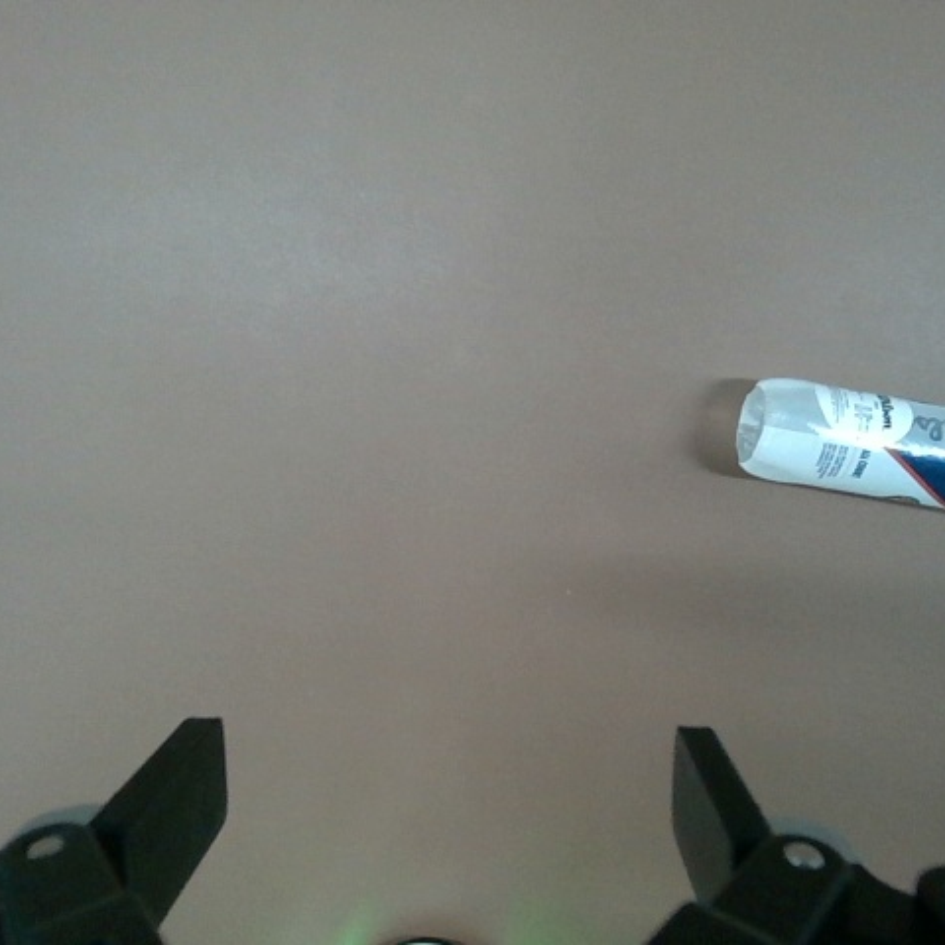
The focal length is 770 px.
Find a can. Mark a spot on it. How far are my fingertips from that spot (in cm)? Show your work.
Where the fingertips would meet: pixel (450, 769), depth ≈ 16.4 cm
Can: pixel (804, 432), depth ≈ 52.8 cm
Ahead = object depth - fingertip depth = 52.8 - 16.4 = 36.4 cm
Right of the fingertips ≈ 22.2 cm
Down from the fingertips ≈ -9.6 cm
Straight-line distance = √(ahead² + right² + down²) = √(36.4² + 22.2² + (-9.6)²) = 43.7 cm
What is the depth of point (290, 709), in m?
0.651
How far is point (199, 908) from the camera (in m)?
0.687
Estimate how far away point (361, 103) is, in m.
0.564
